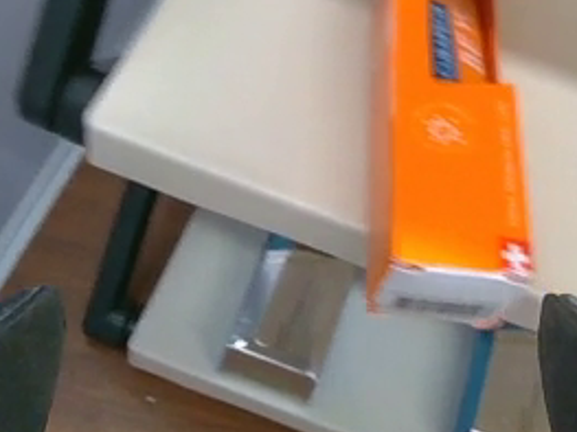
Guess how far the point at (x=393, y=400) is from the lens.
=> about 43.8 cm
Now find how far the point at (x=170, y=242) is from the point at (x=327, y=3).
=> about 22.2 cm
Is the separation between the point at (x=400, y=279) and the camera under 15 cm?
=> no
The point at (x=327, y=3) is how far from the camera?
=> about 29.1 cm
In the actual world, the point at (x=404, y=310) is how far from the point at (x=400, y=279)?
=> about 1.7 cm
